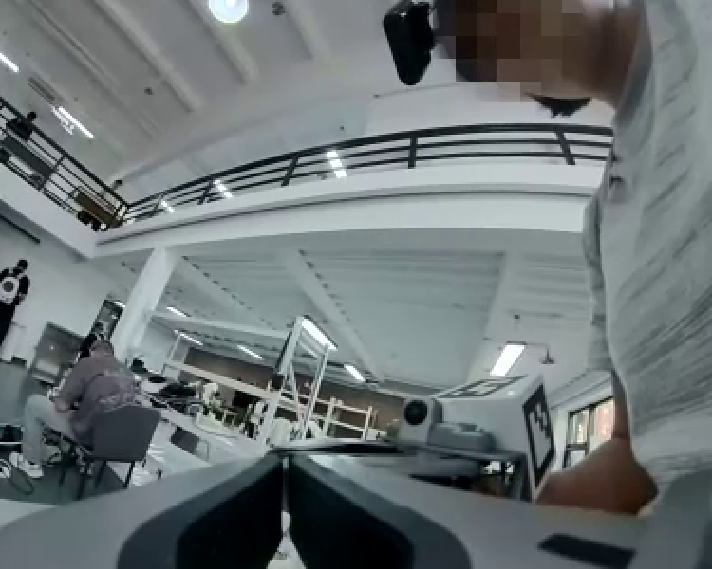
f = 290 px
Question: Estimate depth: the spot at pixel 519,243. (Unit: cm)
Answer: 182.4 cm

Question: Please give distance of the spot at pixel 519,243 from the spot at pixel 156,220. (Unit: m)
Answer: 3.691 m

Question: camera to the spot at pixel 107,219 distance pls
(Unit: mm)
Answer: 3995 mm

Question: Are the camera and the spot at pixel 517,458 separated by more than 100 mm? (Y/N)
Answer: Y

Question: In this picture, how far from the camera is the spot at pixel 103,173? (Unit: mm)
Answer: 5557 mm

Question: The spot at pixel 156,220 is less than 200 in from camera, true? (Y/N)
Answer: Y

